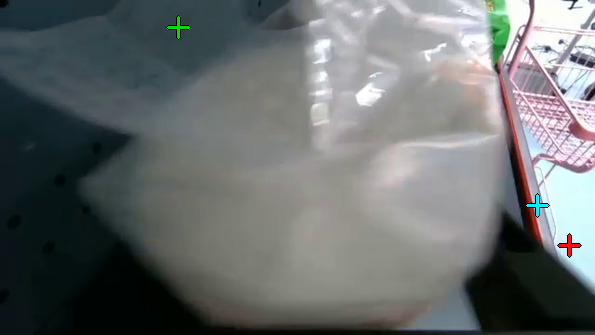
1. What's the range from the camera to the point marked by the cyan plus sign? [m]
0.295 meters
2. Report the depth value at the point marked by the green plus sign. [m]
0.214 meters
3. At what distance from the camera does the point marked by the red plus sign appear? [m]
1.277 meters
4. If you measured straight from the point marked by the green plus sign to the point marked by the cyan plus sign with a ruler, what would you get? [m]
0.358 meters
